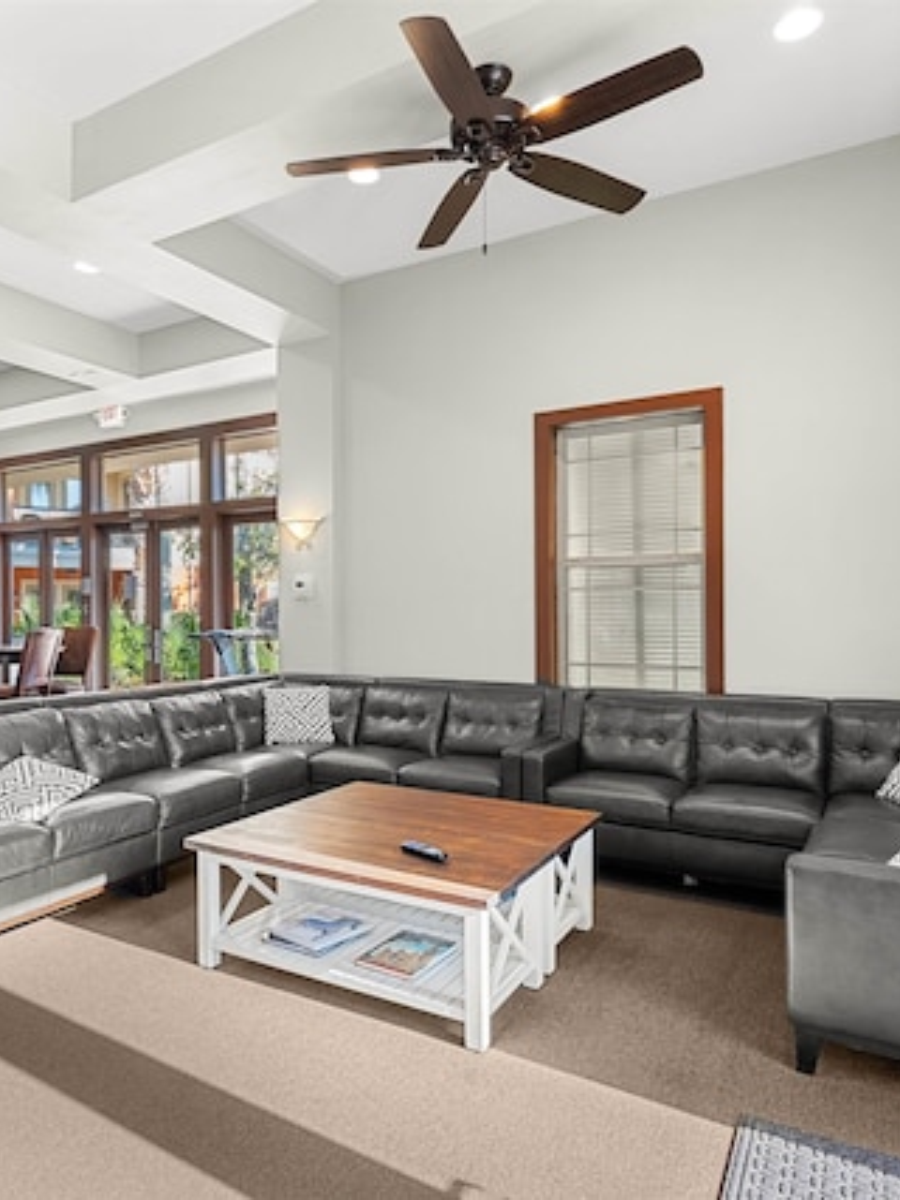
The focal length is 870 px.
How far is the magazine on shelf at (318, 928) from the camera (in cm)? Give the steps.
Edge pixels: (273, 920), (359, 940)
Actual span ≈ 32.0 cm
Span in the image = sqrt((359 - 273)^2 + (940 - 920)^2) = 88 px
Depth = focal length * actual span / span in the image = 870 * 32.0 / 88 = 316.4 cm
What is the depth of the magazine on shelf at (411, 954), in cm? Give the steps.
Edge pixels: (355, 963), (455, 944)
Actual span ≈ 34.8 cm
Span in the image = sqrt((455 - 355)^2 + (963 - 944)^2) = 102 px
Depth = focal length * actual span / span in the image = 870 * 34.8 / 102 = 296.8 cm
